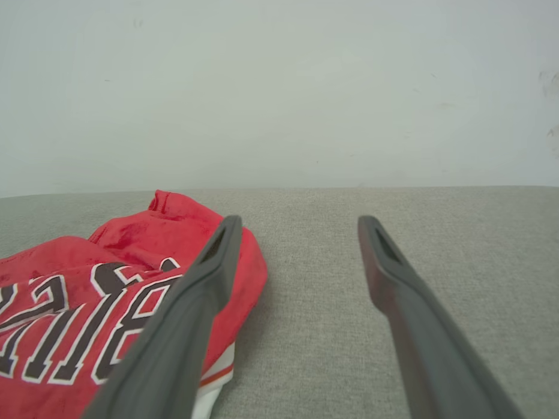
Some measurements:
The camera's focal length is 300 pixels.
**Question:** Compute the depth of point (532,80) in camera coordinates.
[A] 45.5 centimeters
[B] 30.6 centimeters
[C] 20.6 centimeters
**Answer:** A

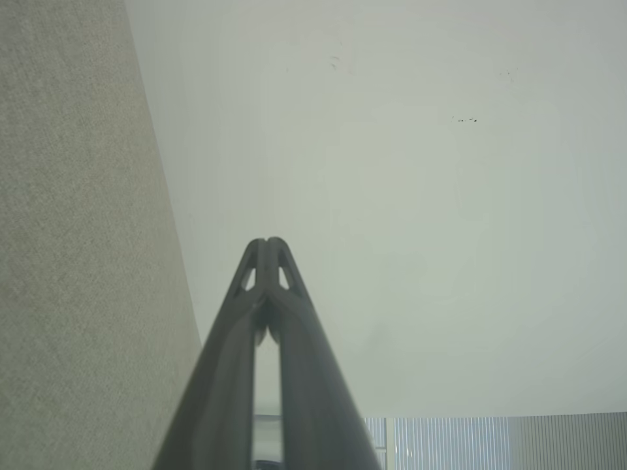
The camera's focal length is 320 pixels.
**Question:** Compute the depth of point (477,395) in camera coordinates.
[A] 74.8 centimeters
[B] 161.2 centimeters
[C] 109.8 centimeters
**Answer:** C

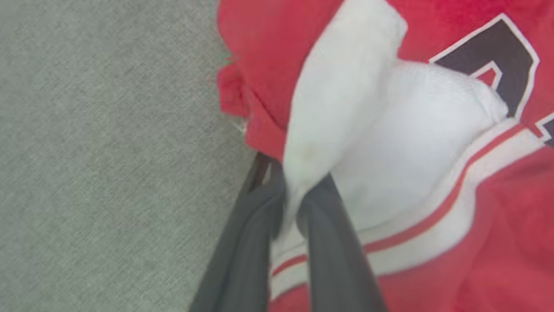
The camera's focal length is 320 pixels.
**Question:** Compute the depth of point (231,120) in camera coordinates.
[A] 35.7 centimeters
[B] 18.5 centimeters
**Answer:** B

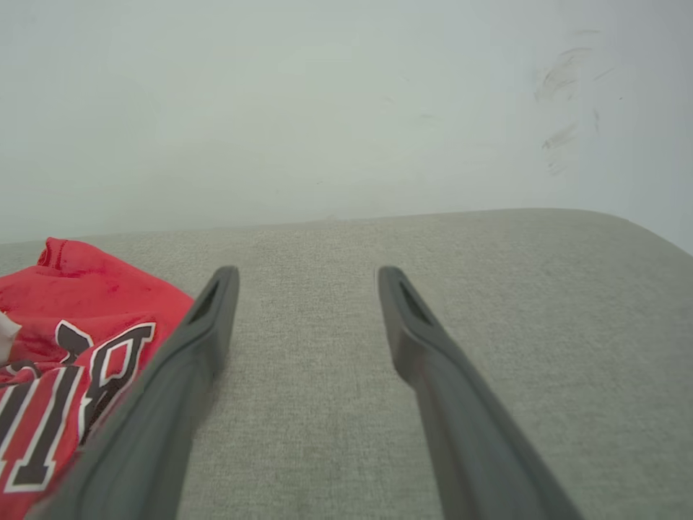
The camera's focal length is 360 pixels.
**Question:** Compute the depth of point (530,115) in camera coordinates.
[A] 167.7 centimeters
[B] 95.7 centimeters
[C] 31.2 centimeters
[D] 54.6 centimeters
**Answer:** D

